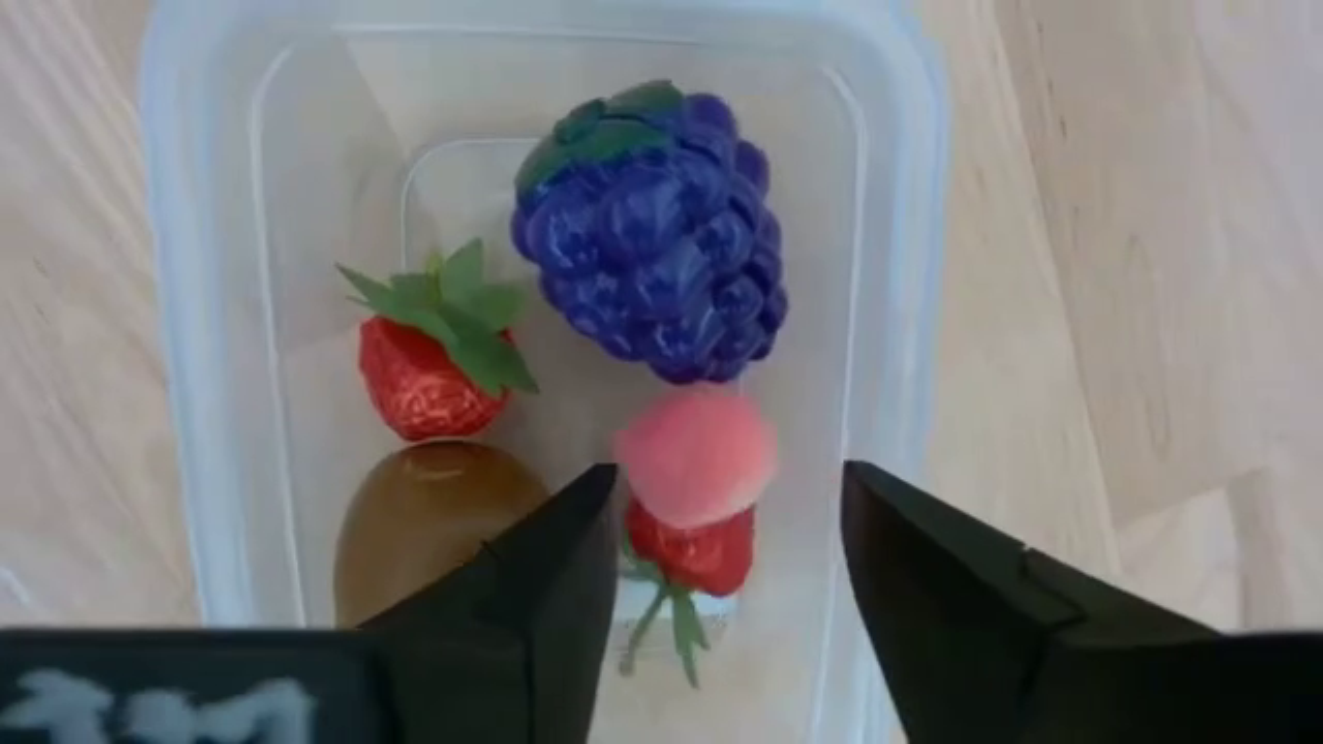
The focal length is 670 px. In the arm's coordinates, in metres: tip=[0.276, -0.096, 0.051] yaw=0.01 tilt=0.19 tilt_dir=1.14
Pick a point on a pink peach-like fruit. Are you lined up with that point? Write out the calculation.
Pink peach-like fruit: pixel (695, 447)
Where the gripper would land: (714, 463)
Error right in the image ≈ -0.004 m
Error up in the image ≈ 0.003 m
Image right, in the arm's axes = (cos(yaw), sin(yaw)) = (cos(0.01), sin(0.01)) = (1.000, 0.010)
Image up, in the arm's axes = (-sin(yaw), cos(yaw)) = (-0.010, 1.000)
Move = error right · image right + error up · image up = -0.004 · (1.000, 0.010) + 0.003 · (-0.010, 1.000) = (-0.004, 0.003) m
Target = tip + move = (0.276, -0.096) + (-0.004, 0.003) = (0.272, -0.093) m
Length of the move = √((-0.004)² + 0.003²) = 0.005 m
Lined up (within 0.02 m)? 0.005 < 0.02, so yes
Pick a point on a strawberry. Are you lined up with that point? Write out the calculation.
Strawberry: pixel (443, 368)
Where the gripper would land: (714, 463)
Error right in the image ≈ -0.052 m
Error up in the image ≈ 0.016 m
Image right, in the arm's axes = (cos(yaw), sin(yaw)) = (cos(0.01), sin(0.01)) = (1.000, 0.010)
Image up, in the arm's axes = (-sin(yaw), cos(yaw)) = (-0.010, 1.000)
Move = error right · image right + error up · image up = -0.052 · (1.000, 0.010) + 0.016 · (-0.010, 1.000) = (-0.052, 0.015) m
Target = tip + move = (0.276, -0.096) + (-0.052, 0.015) = (0.224, -0.081) m
Length of the move = √((-0.052)² + 0.015²) = 0.054 m
Lined up (within 0.02 m)? 0.054 ≥ 0.02, so no
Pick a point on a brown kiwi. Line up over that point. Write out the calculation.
Brown kiwi: pixel (447, 492)
Where the gripper would land: (714, 463)
Error right in the image ≈ -0.051 m
Error up in the image ≈ -0.007 m
Image right, in the arm's axes = (cos(yaw), sin(yaw)) = (cos(0.01), sin(0.01)) = (1.000, 0.010)
Image up, in the arm's axes = (-sin(yaw), cos(yaw)) = (-0.010, 1.000)
Move = error right · image right + error up · image up = -0.051 · (1.000, 0.010) + (-0.007) · (-0.010, 1.000) = (-0.051, -0.008) m
Target = tip + move = (0.276, -0.096) + (-0.051, -0.008) = (0.225, -0.104) m
Length of the move = √((-0.051)² + (-0.008)²) = 0.052 m
Lined up before the move (within 0.02 m)? 0.052 ≥ 0.02, so no
